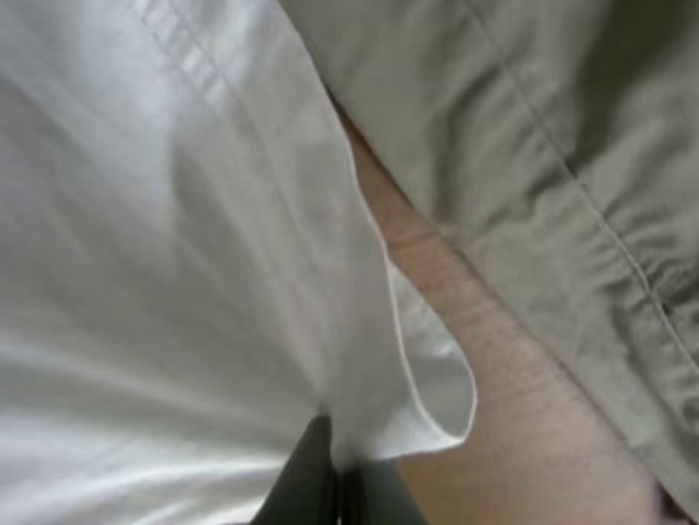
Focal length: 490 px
Depth to pixel (535,146), please. [millimeters] A rough figure will do. Answer: 116
Depth to pixel (613,375), please. [millimeters] A rough figure will do. Answer: 153
Depth to pixel (345,168), please. [millimeters] A rough figure will do. Answer: 115
Depth to pixel (29,449), please. [millimeters] A rough figure will do. Answer: 146
Depth to pixel (631,254), please. [millimeters] A rough figure will do. Answer: 130
Depth to pixel (55,108), please. [millimeters] A rough figure will do. Answer: 105
Could you estimate how far pixel (582,183) is from the camera (millimeters)? A rough figure will do. Answer: 120
